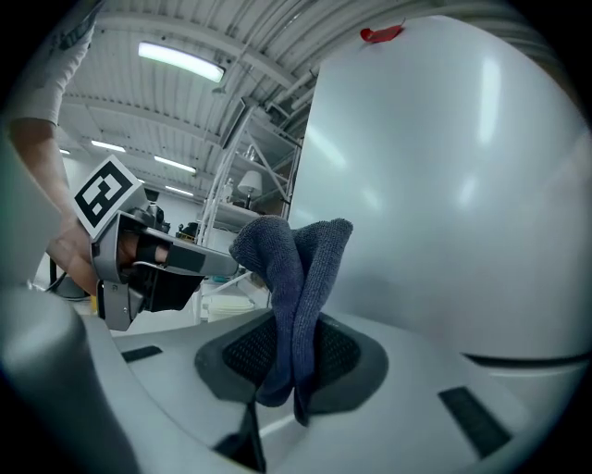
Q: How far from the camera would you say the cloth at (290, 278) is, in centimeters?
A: Around 8cm.
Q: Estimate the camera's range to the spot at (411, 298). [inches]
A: I'd estimate 4in.
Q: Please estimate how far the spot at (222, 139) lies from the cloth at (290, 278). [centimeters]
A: They're about 308cm apart.
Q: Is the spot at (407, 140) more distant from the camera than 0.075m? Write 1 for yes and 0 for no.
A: 1
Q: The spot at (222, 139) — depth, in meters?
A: Looks like 2.11m.
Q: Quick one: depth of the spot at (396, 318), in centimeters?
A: It's roughly 9cm from the lens.
